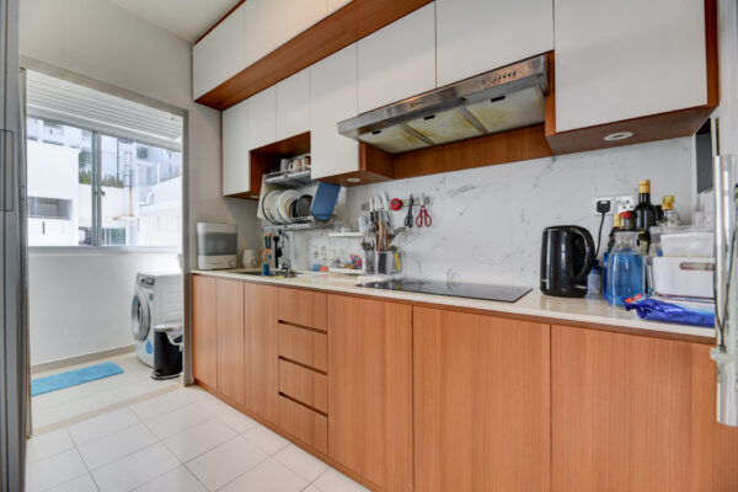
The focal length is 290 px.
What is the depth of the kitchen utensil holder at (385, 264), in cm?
184.5
